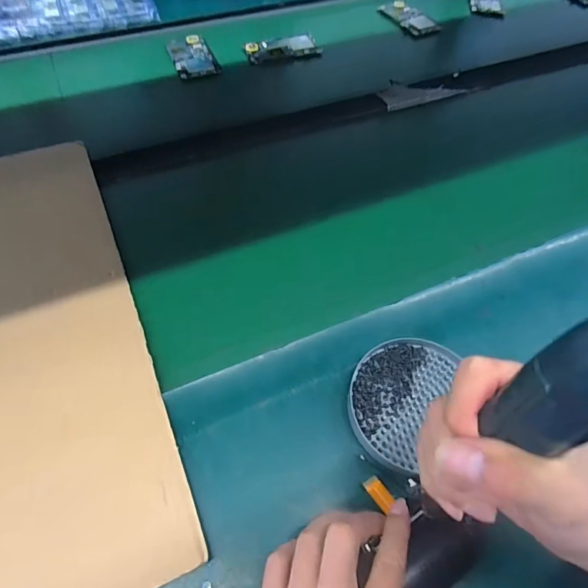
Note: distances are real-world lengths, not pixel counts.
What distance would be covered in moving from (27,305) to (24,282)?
1.19 inches

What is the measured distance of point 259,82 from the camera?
28.13 inches

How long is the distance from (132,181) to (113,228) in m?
0.085

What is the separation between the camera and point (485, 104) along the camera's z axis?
683 mm

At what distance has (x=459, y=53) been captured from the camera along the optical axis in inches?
41.06

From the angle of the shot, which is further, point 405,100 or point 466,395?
point 405,100

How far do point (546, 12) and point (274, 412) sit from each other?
1.075 meters

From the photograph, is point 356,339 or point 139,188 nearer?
point 356,339

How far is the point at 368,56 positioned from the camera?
76.8 centimetres

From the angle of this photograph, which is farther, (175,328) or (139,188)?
(139,188)

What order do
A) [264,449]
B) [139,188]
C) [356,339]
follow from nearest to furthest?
1. [264,449]
2. [356,339]
3. [139,188]

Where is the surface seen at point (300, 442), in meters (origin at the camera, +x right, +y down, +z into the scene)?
(0.006, 0.125, 0.364)

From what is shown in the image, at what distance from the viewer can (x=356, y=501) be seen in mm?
344

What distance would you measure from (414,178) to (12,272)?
0.654m

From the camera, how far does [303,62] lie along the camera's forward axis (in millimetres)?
733

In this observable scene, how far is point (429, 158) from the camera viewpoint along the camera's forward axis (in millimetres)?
772

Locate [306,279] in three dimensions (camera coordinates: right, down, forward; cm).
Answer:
(1.5, -1.7, 49.9)

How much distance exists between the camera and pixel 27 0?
0.733 m

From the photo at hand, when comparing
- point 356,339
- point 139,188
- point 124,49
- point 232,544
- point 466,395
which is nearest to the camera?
point 466,395

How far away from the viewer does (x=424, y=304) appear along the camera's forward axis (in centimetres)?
42.8

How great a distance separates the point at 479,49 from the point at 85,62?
2.853 feet

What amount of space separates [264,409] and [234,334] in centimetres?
11.5

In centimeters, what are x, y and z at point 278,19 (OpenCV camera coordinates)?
(-2.9, -50.3, 78.8)
